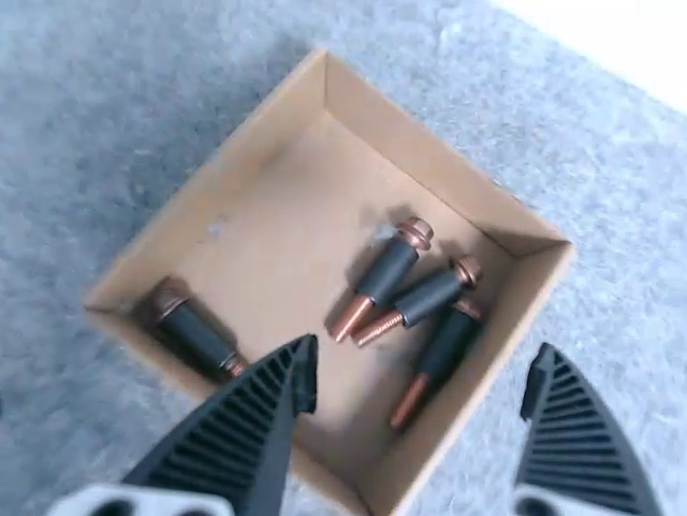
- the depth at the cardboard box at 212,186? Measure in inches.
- About 9 inches.
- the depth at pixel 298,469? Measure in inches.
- About 8 inches.
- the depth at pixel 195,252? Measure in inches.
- About 10 inches.
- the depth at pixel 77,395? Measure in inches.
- About 9 inches.
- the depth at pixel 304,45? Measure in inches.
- About 12 inches.
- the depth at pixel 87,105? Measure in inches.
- About 10 inches.
